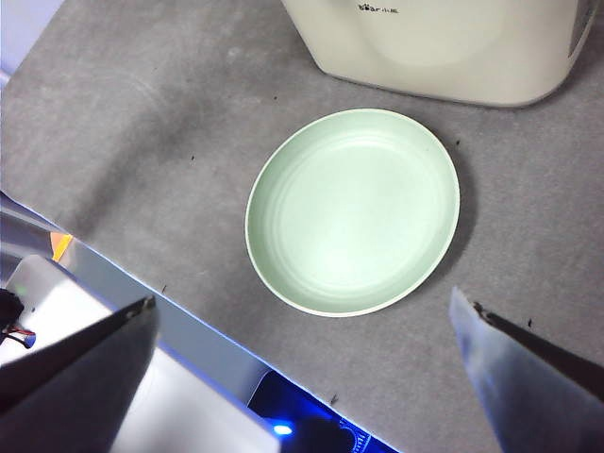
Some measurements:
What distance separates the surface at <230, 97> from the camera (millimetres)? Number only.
519
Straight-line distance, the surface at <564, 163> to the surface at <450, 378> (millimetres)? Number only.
194
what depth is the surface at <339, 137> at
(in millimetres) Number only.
425
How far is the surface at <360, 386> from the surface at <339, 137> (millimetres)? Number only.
233
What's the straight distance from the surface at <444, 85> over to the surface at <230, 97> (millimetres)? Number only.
262
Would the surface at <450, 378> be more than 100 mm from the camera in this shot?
Yep
